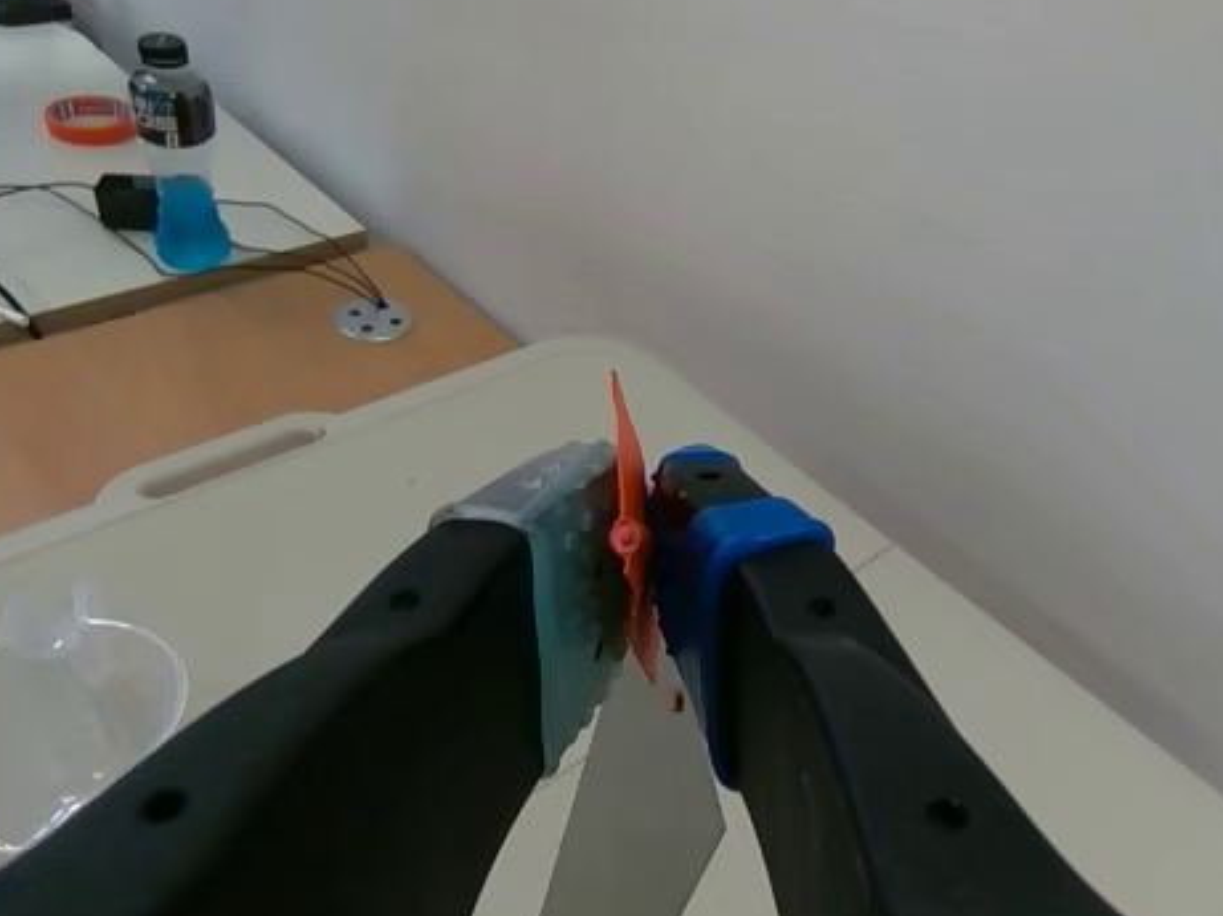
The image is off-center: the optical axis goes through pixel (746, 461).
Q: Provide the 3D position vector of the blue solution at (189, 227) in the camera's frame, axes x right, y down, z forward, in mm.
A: (-551, -233, 1019)
